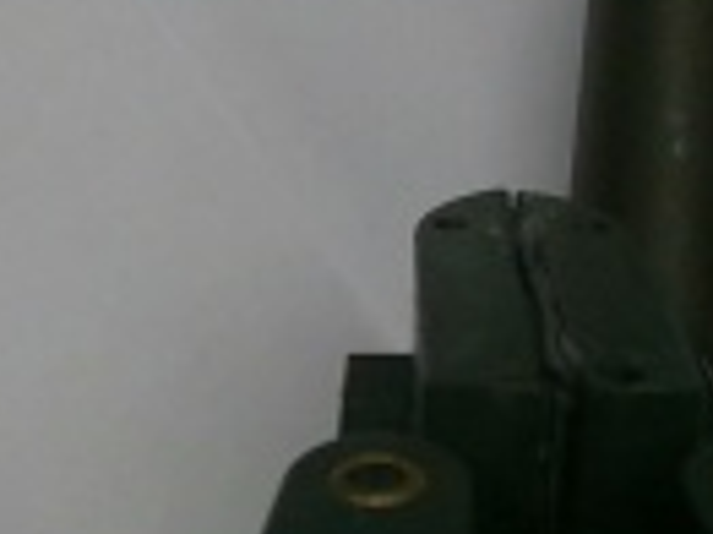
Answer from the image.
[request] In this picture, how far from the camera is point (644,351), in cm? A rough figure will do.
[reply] 8
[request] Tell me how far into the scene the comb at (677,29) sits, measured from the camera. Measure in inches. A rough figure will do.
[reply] 5
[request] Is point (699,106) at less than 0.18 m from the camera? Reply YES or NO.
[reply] YES
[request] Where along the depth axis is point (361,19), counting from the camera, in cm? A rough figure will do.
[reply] 14
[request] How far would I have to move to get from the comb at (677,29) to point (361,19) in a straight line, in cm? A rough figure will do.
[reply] 4
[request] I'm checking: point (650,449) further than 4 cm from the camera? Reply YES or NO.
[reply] YES
